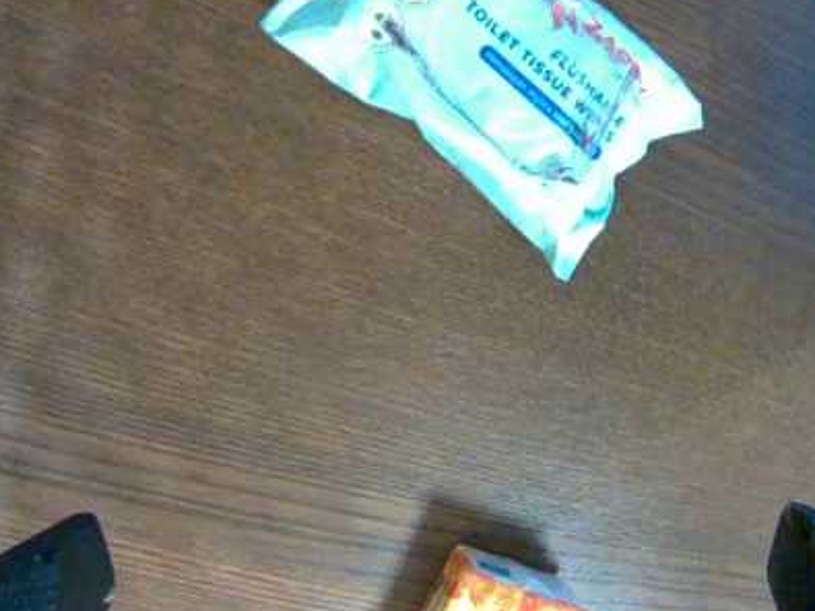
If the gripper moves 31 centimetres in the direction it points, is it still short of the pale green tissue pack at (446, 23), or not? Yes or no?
No.

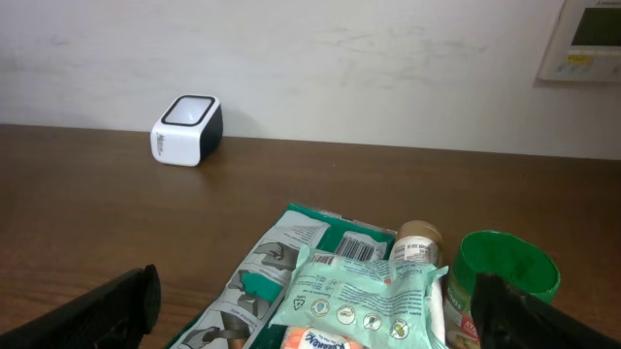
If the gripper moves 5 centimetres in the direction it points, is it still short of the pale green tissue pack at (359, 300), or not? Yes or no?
Yes.

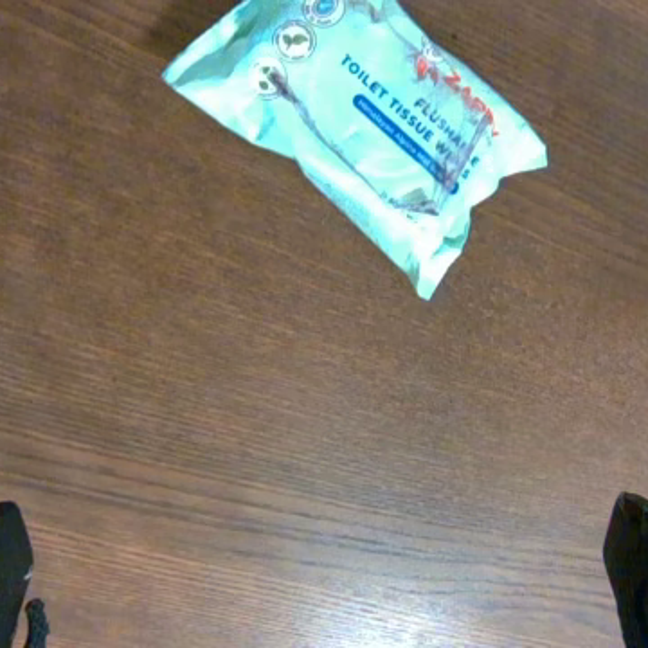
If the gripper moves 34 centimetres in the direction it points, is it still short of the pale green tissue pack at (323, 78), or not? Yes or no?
No.

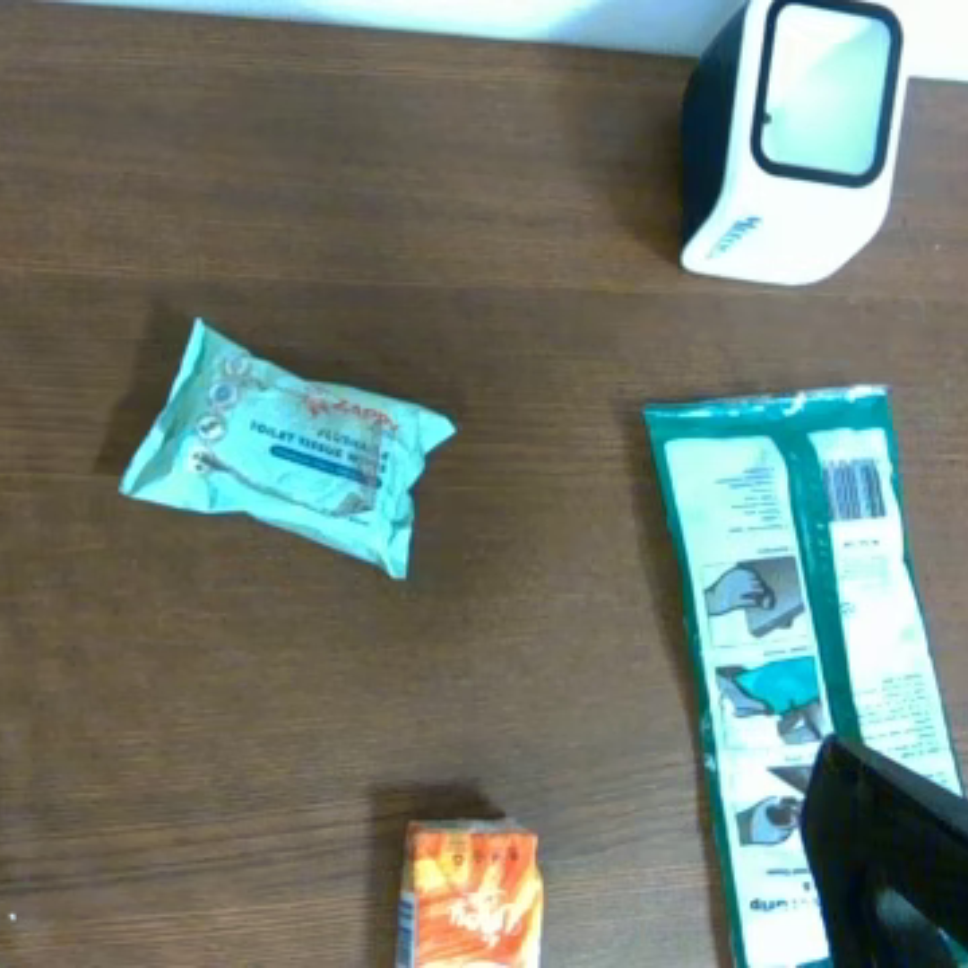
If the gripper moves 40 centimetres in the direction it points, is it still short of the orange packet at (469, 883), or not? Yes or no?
No.

